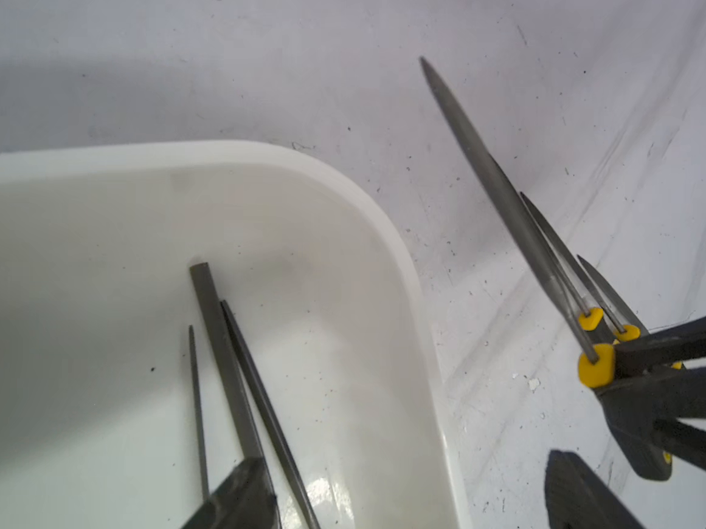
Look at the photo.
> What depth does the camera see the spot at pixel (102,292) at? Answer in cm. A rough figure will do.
15
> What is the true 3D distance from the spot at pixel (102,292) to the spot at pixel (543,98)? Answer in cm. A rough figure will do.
26
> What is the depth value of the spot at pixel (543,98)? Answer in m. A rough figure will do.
0.25
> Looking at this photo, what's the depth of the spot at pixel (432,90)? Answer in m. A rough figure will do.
0.21
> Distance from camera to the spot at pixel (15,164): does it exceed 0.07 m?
yes
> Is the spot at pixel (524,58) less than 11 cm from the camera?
no
